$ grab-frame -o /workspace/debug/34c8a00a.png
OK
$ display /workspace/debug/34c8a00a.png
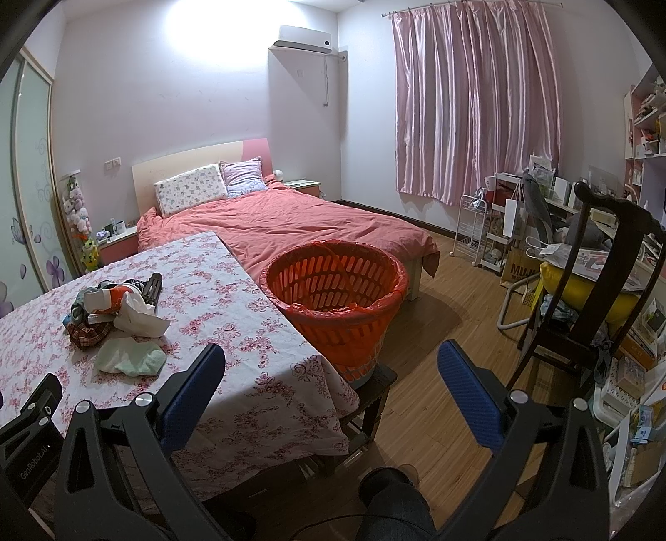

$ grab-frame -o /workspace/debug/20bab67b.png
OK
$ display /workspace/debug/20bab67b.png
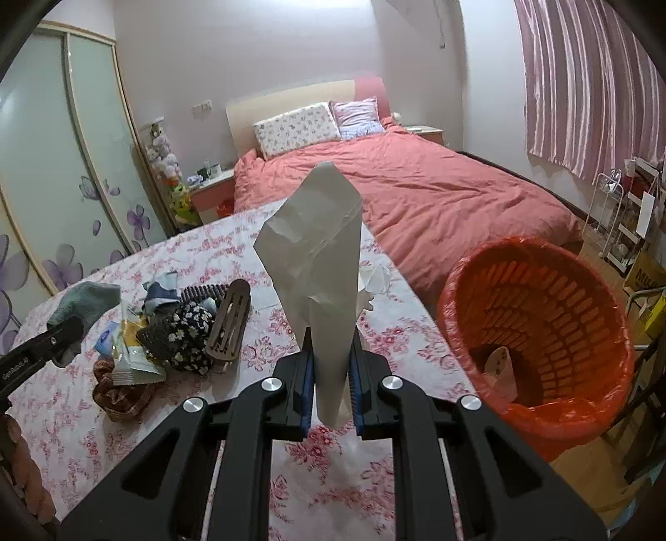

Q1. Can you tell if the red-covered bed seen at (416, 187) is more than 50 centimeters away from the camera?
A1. yep

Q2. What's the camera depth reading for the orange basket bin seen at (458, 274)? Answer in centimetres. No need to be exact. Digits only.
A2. 28

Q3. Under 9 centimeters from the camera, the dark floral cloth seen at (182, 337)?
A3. nope

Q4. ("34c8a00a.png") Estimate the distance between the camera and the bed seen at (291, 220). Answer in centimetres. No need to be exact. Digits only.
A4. 160

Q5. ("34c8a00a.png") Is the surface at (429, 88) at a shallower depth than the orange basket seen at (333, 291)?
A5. nope

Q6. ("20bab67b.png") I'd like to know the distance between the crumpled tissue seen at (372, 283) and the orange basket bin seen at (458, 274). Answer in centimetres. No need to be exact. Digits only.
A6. 11

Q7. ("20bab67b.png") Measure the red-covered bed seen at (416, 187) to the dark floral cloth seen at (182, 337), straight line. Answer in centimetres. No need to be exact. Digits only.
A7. 112

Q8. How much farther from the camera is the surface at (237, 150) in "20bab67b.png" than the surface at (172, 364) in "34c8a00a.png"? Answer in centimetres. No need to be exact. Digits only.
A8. 171

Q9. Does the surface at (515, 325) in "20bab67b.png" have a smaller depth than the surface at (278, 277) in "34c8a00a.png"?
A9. yep

